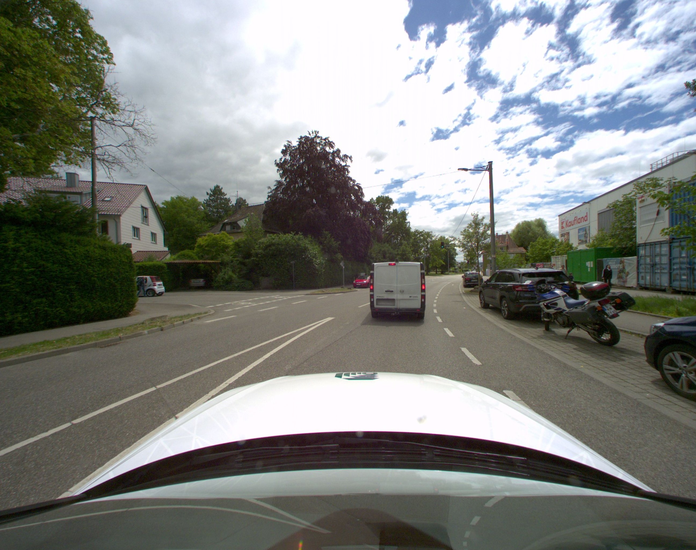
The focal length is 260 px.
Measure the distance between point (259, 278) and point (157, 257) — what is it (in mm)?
10906

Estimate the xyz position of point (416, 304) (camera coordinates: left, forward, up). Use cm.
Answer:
(-202, 833, -99)

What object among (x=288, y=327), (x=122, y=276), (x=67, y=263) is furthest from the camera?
(x=122, y=276)

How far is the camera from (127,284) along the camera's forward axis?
424 inches

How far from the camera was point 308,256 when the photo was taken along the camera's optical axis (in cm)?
2689

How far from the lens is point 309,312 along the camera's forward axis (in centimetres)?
1069

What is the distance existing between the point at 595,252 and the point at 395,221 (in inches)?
1572

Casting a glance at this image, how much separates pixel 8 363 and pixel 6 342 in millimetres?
3406

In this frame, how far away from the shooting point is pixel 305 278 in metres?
26.6

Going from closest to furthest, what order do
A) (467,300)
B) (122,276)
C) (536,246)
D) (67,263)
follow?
1. (67,263)
2. (122,276)
3. (467,300)
4. (536,246)

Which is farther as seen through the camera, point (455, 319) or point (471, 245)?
point (471, 245)

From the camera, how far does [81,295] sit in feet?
30.8

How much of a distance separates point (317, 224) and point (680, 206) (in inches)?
1172

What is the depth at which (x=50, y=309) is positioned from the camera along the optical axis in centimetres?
855

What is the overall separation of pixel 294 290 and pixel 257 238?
7.24 metres

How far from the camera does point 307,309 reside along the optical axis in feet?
39.1

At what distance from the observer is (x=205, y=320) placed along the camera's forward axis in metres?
9.84

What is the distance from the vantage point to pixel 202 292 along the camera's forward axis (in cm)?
2260

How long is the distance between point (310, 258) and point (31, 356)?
2191 centimetres

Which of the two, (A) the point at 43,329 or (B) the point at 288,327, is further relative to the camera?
(A) the point at 43,329

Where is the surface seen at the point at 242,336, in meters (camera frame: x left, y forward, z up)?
(2.85, 6.73, -1.60)

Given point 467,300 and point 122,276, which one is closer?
point 122,276

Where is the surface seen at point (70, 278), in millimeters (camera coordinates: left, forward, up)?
(9869, 9101, -189)
